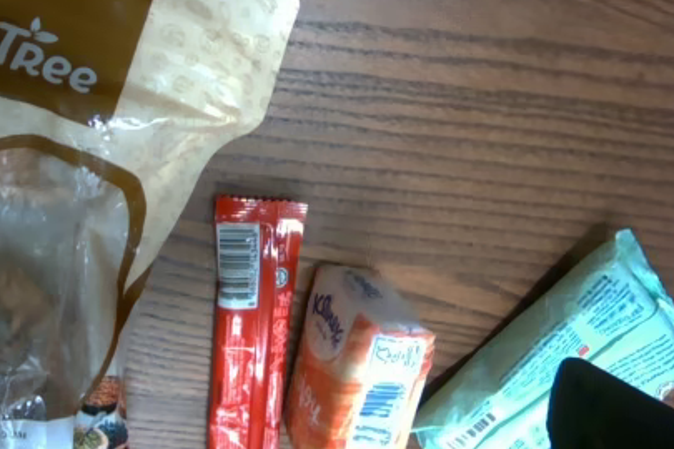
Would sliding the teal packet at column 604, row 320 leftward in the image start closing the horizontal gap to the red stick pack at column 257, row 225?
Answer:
yes
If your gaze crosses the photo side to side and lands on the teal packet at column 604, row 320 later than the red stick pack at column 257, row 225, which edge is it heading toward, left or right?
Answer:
right
